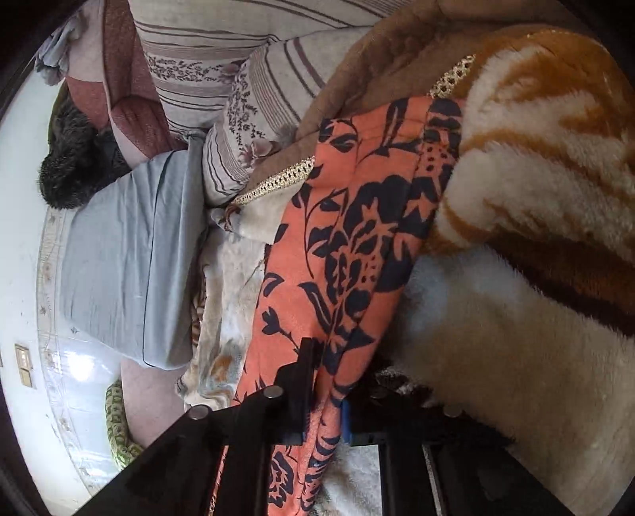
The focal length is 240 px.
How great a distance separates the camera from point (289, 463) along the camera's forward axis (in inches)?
4.55

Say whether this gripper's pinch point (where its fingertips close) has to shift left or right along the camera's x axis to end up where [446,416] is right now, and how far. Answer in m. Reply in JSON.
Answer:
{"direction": "right", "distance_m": 0.038}

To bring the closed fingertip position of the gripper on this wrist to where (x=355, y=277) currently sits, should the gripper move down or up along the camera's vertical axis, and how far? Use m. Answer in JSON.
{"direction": "up", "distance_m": 0.037}

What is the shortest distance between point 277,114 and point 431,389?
0.217 m

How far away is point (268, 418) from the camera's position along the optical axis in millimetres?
68

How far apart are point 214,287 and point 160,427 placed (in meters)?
0.431

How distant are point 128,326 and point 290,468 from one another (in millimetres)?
313

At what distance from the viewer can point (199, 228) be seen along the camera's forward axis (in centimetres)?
30.6

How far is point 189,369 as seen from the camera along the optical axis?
1.025 ft

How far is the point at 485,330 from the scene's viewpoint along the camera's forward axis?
0.214 feet

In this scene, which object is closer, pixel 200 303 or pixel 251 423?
pixel 251 423

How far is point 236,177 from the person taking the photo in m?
0.251

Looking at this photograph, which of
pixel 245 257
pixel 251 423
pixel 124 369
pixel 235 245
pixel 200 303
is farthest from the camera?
pixel 124 369

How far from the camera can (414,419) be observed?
0.063 meters

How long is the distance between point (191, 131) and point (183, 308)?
0.277 meters

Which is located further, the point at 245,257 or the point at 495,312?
the point at 245,257

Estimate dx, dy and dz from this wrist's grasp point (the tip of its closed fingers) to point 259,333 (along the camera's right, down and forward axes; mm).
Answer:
(-38, -5, 10)

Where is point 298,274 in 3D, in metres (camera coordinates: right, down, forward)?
(-0.011, -0.002, 0.115)

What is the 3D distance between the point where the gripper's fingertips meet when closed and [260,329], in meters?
0.039

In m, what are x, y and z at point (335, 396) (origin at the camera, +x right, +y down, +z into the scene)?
(0.005, 0.042, 0.081)

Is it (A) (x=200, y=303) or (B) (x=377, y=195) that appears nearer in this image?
(B) (x=377, y=195)

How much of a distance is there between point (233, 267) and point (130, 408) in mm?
524

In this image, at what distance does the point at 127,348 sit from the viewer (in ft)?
0.894

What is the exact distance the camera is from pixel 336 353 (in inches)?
3.18

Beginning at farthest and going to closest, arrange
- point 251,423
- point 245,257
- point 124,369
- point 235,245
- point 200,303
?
point 124,369, point 200,303, point 235,245, point 245,257, point 251,423

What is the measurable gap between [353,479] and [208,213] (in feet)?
1.156

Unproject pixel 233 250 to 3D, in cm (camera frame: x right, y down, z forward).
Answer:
(-10.1, -3.3, 26.4)
